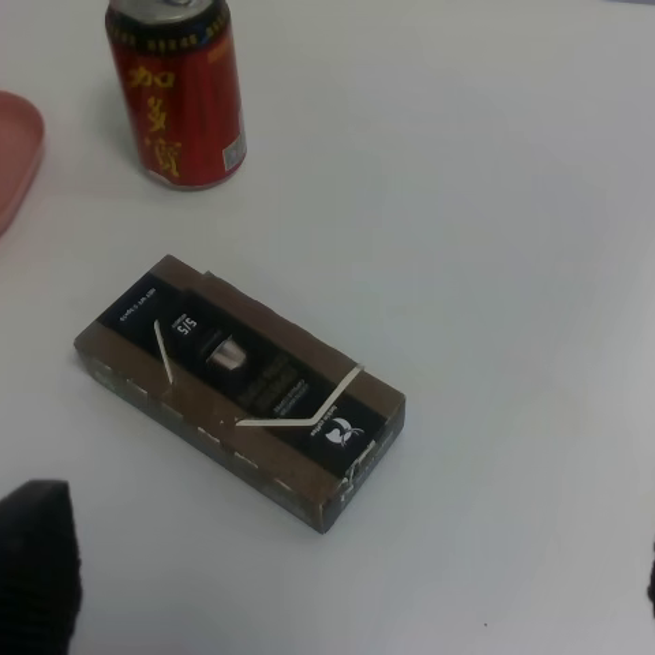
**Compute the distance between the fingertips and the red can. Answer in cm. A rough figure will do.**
36 centimeters.

